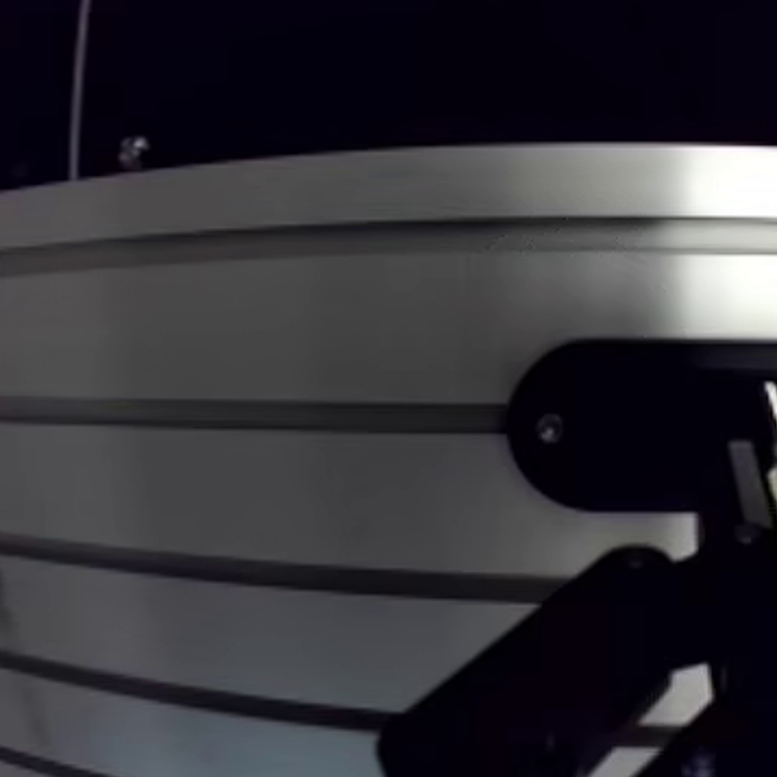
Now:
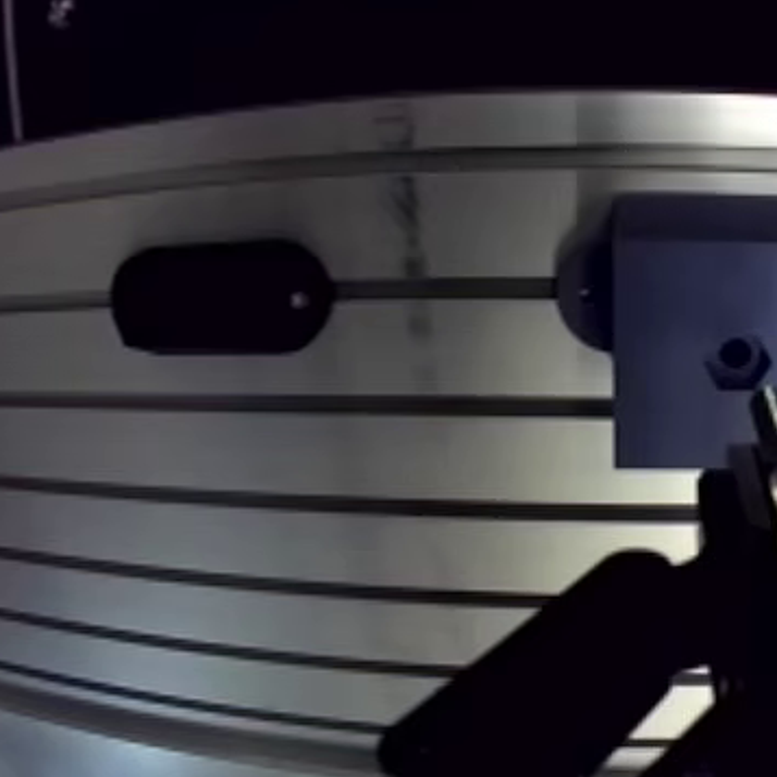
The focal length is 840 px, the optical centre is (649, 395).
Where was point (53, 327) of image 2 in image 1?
[346, 457]
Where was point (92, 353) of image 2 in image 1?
[420, 505]
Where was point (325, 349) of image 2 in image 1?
out of view
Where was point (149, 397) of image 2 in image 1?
[512, 580]
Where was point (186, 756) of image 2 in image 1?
out of view
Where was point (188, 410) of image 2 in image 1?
hidden
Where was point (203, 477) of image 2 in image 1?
hidden
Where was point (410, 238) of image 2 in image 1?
out of view
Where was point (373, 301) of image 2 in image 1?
out of view
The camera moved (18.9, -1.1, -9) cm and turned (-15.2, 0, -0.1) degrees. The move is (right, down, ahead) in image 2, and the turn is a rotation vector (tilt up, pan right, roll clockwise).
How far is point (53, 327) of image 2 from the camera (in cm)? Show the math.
Match in image 1: (346, 457)
Lens distortion: too large to triangulate
Depth ~ 31.4 cm
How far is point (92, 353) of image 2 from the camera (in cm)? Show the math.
Match in image 1: (420, 505)
Lens distortion: too large to triangulate
Depth ~ 32.0 cm
